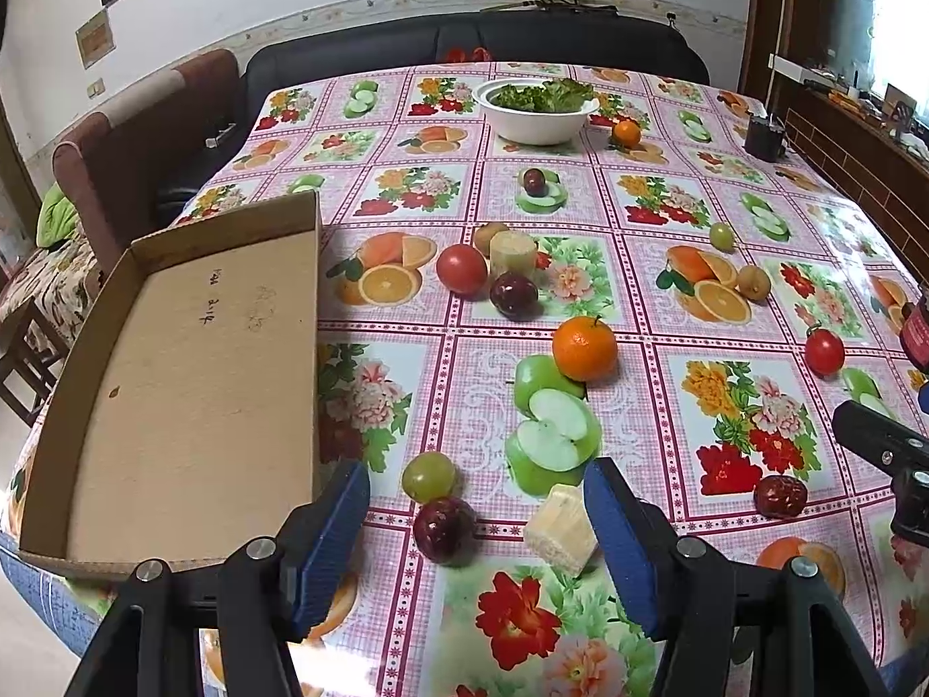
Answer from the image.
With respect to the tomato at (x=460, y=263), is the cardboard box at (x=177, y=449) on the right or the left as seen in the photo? left
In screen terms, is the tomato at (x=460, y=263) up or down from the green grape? up
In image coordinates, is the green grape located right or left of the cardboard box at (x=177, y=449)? right
